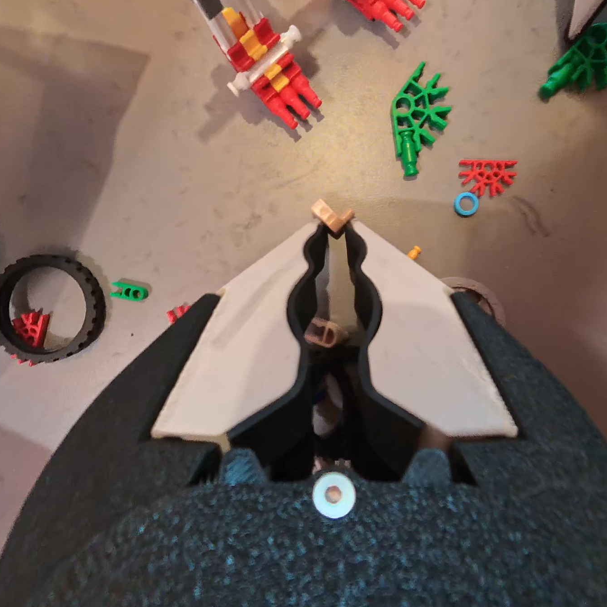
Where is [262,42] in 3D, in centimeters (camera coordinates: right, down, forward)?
(-1.4, -9.8, 12.6)

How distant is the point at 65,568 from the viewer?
0.056 m

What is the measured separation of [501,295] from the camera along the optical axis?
0.477 feet

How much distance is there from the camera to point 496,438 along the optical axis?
6.3cm

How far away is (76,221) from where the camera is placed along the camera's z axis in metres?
0.166

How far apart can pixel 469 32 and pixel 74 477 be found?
18.6cm

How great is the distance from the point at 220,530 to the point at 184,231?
130 millimetres

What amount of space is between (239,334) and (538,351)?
0.425 ft

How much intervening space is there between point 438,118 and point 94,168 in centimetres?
14.7

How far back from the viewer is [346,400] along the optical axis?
0.158 meters

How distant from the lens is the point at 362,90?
141 millimetres

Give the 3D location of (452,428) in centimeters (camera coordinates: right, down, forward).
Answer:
(2.7, 2.1, 6.4)

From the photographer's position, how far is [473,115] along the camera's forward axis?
5.36 inches

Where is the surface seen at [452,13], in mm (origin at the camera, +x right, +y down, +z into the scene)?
(62, -121, 131)

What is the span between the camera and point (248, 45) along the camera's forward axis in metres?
0.124

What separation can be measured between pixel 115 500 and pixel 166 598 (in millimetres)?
18

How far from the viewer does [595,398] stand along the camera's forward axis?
5.75 inches
